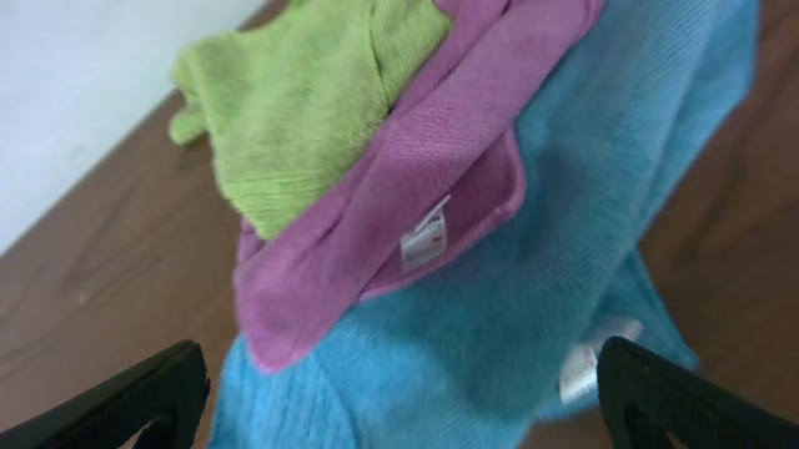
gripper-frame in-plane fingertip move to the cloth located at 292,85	5.7 centimeters to the left / 4.8 centimeters up
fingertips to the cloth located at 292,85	17.7 centimeters
